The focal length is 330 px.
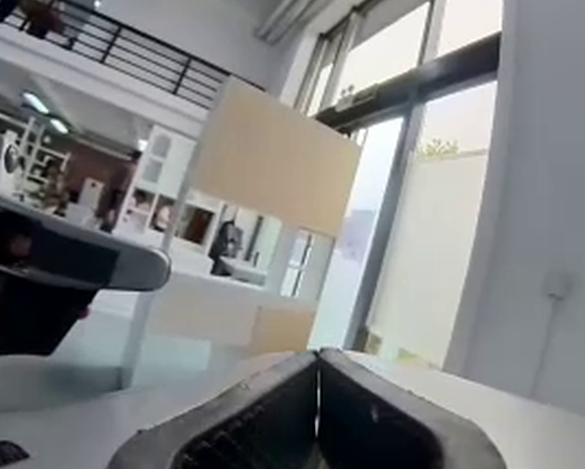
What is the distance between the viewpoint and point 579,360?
794 mm

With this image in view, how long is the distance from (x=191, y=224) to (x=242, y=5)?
4.00 metres

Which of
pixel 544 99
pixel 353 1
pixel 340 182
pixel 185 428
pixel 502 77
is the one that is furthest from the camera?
pixel 353 1

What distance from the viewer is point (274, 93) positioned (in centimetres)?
469.9

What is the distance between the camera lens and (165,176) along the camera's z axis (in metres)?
3.36

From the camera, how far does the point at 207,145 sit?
5.260ft

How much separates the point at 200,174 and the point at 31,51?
4.42 m

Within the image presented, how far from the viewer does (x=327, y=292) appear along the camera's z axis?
266.3 centimetres

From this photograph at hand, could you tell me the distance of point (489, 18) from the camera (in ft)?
5.88

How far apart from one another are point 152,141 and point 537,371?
3575 mm

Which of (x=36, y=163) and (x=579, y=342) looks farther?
(x=36, y=163)

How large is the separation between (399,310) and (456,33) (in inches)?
82.33

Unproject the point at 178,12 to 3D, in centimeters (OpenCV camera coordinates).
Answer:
(-192.1, -354.7, 454.0)

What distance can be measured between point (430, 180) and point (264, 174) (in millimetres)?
1081

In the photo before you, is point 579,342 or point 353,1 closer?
point 579,342

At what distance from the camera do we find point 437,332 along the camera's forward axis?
5.522 feet

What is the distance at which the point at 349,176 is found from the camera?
2.07 metres

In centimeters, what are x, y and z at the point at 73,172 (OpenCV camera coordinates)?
(-322.6, -83.5, 436.1)

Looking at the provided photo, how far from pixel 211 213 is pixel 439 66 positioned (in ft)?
9.32

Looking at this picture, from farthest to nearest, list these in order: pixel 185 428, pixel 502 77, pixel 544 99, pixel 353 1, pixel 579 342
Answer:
pixel 353 1
pixel 502 77
pixel 544 99
pixel 579 342
pixel 185 428

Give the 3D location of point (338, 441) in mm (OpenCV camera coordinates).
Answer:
(14, 69, 102)

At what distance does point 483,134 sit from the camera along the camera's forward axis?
1.71m

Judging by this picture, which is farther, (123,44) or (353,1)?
(123,44)
